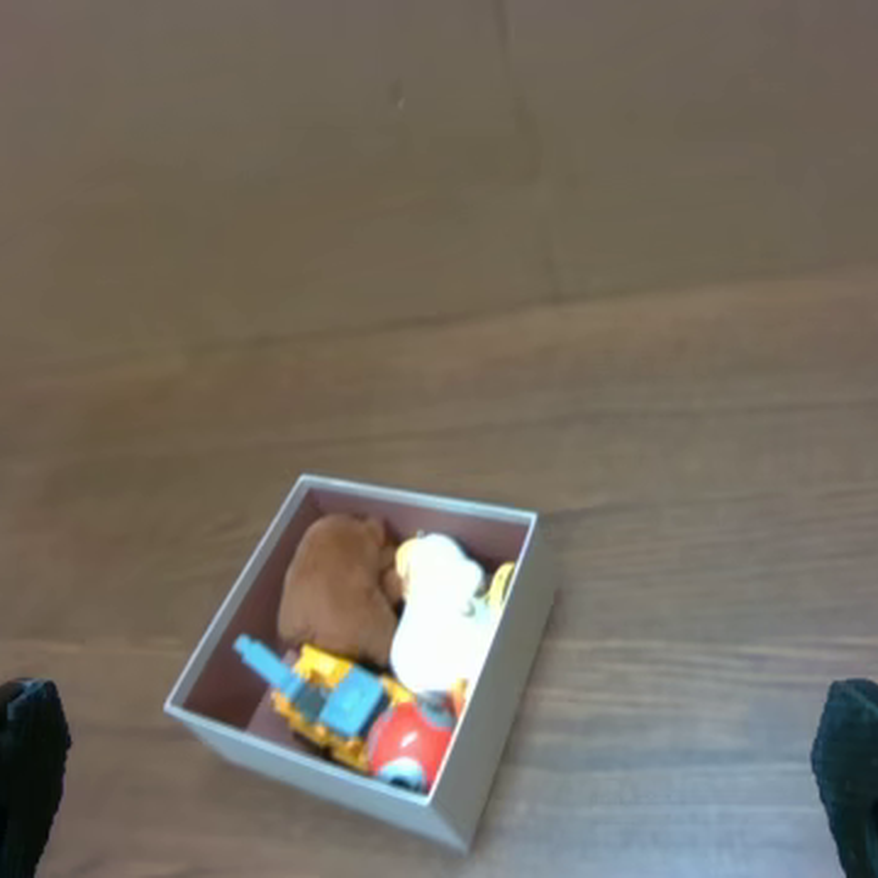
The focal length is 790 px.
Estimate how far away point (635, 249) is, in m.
0.745
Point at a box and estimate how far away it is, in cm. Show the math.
Position in the image: (218, 703)
Edges: (238, 583), (520, 691)
Size in pixels = √((520 − 238)² + (691 − 583)²) = 302 px
Real size ≈ 20.9 cm
Depth = focal length × real size ÷ size in pixels = 790 × 20.9 ÷ 302 = 54.7 cm
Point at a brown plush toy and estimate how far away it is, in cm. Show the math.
Position in the image: (342, 576)
Edges: (331, 650), (357, 518)
Size in pixels = √((357 − 331)² + (650 − 518)²) = 135 px
Real size ≈ 9.5 cm
Depth = focal length × real size ÷ size in pixels = 790 × 9.5 ÷ 135 = 55.6 cm
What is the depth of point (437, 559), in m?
0.554
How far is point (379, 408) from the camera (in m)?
0.771
